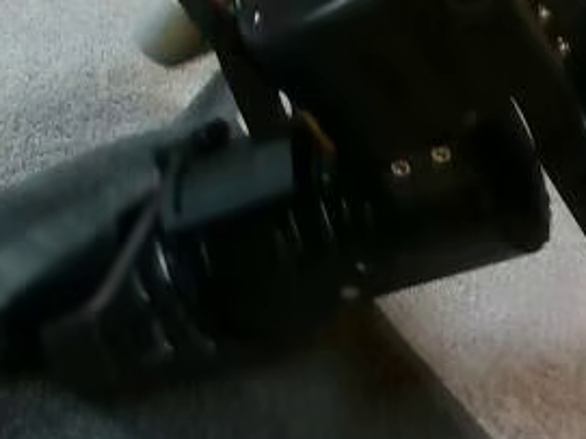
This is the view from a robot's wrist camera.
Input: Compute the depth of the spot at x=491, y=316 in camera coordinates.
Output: 22.6 in
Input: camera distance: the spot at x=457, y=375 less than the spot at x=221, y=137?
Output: No
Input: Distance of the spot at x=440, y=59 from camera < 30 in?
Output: Yes
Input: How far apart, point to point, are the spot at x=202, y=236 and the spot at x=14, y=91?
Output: 7.4 in
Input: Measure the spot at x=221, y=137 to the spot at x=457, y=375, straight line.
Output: 7.8 in
